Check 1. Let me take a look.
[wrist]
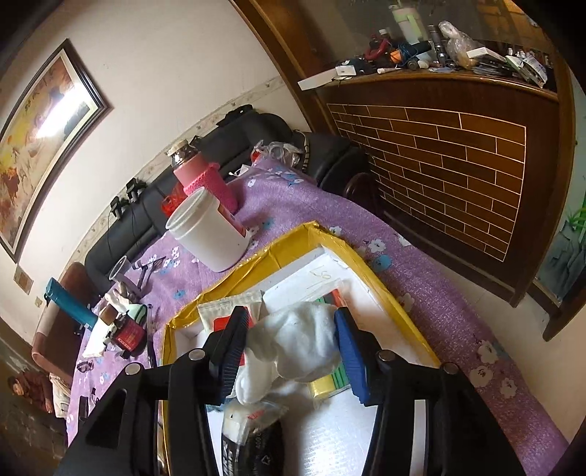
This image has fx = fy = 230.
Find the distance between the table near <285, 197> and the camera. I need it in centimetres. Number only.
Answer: 35.1
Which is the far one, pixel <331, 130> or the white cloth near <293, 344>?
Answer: pixel <331, 130>
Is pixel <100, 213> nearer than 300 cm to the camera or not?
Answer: yes
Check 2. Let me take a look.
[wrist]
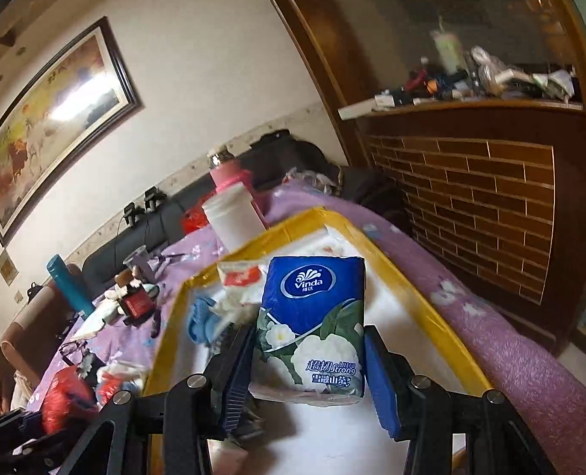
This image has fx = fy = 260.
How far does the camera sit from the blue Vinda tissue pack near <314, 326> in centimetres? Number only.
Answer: 10.8
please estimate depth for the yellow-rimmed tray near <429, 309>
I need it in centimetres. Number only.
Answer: 12.9
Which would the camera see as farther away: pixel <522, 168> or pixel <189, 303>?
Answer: pixel <522, 168>
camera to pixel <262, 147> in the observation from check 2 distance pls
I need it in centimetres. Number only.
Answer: 161.9
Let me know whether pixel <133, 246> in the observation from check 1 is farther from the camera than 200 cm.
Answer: no
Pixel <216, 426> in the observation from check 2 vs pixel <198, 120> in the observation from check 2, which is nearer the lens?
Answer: pixel <216, 426> in the observation from check 2
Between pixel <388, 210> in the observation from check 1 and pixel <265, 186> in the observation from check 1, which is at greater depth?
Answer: pixel <388, 210> in the observation from check 1
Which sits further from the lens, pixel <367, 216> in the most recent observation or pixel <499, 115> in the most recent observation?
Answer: pixel <499, 115> in the most recent observation
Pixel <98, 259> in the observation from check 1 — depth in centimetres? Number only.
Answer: 126.3
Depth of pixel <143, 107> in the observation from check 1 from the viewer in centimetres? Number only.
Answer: 108.2
